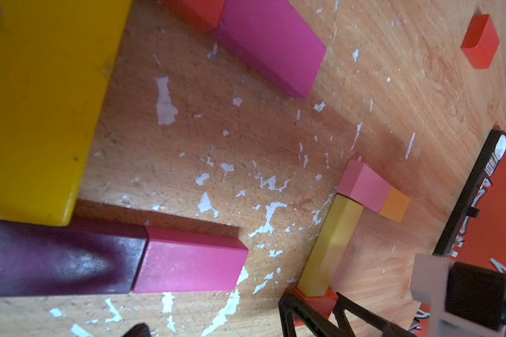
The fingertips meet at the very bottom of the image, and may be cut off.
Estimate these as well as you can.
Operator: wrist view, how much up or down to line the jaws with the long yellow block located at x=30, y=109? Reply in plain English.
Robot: To line the gripper up with the long yellow block located at x=30, y=109 in its own frame, it must move 3.1 inches up.
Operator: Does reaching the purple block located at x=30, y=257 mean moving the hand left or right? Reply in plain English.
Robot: Relative to the gripper, the purple block located at x=30, y=257 is on the left.
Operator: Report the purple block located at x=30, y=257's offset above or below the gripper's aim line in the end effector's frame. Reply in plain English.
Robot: The up/down move of the end effector in its own frame that lines it up with the purple block located at x=30, y=257 is 1.3 inches up.
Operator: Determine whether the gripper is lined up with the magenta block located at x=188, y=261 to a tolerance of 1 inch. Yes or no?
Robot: no
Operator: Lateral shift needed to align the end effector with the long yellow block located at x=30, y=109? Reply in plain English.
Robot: Centering the tool tip on the long yellow block located at x=30, y=109 calls for a sideways translation of 2.9 inches left.
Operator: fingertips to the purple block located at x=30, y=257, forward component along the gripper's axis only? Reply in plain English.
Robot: The along-axis distance from the fingertips to the purple block located at x=30, y=257 works out to 0.2 inches.
